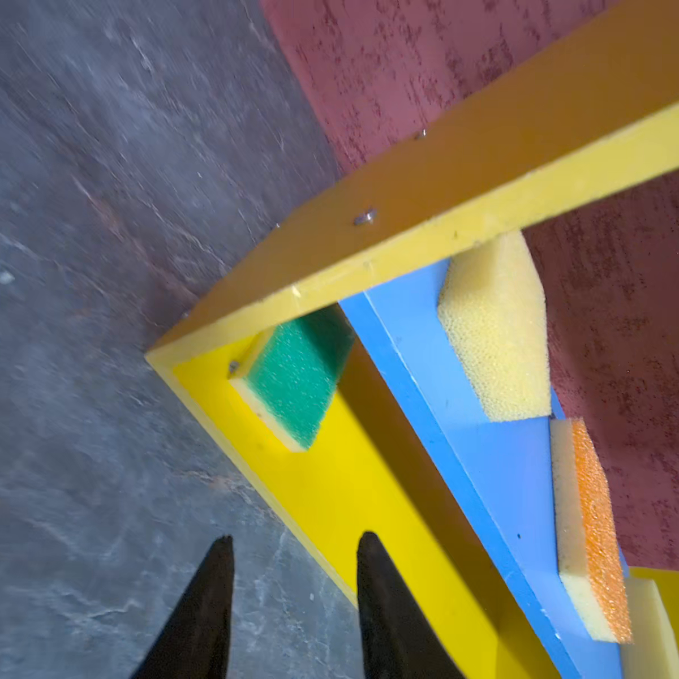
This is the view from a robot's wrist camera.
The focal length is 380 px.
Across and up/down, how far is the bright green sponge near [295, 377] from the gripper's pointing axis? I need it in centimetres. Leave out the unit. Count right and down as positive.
[-0.1, 5.3]
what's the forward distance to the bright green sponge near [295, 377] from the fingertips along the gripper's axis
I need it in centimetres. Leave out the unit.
15.9
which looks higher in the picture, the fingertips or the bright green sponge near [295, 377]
the bright green sponge near [295, 377]
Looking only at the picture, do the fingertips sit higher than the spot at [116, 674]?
yes
